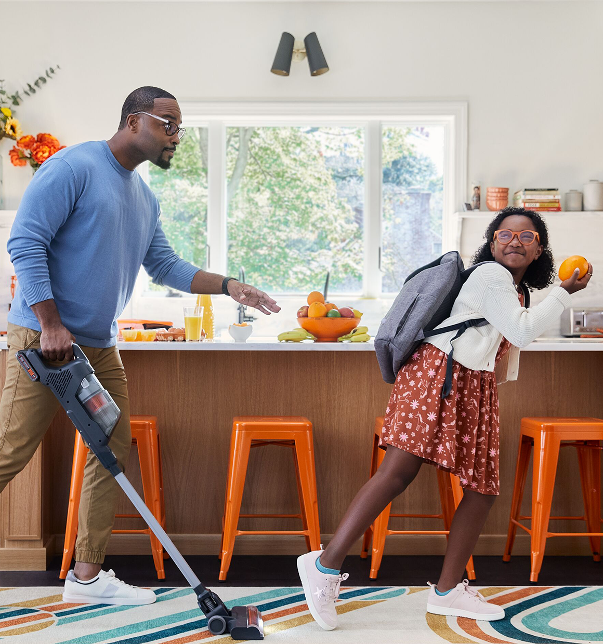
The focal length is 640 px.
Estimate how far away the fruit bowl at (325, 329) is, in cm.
252.0
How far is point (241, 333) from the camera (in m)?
2.54
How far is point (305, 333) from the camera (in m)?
2.54
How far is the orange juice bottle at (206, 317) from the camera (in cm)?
277.0
